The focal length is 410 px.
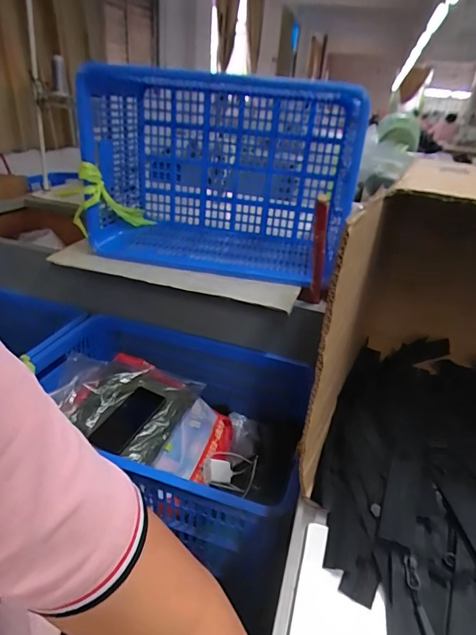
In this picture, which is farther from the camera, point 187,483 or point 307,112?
point 307,112

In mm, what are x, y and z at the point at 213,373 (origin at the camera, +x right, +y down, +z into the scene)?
(-61, 138, 1016)

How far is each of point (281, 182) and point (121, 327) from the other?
587 millimetres

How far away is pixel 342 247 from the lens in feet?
1.041

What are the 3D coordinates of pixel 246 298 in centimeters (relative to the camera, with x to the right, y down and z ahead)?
(1.9, -4.0, 86.5)

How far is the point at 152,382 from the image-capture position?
0.956 metres

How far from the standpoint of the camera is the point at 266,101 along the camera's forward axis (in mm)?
1020

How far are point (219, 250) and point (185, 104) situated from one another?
40.6cm

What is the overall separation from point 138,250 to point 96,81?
383 millimetres

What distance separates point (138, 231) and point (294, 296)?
49.8 cm

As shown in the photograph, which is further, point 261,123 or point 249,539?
point 261,123

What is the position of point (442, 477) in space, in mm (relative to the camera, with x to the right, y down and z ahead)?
(221, 173, 442)

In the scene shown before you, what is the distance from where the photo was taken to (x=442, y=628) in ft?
1.102

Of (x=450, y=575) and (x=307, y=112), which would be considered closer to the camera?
(x=450, y=575)

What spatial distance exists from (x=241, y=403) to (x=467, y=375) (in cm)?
52.0

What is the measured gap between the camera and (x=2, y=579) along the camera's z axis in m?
0.198

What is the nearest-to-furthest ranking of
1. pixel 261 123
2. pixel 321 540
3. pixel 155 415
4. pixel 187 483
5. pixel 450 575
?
pixel 450 575
pixel 321 540
pixel 187 483
pixel 155 415
pixel 261 123

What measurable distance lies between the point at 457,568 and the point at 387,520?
66mm

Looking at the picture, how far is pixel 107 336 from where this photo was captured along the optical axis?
1.046 metres

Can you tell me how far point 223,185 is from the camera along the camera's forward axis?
1202mm

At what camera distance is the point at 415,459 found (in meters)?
0.464

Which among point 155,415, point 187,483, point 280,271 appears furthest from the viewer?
point 280,271

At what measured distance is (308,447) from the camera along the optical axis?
42.4 centimetres
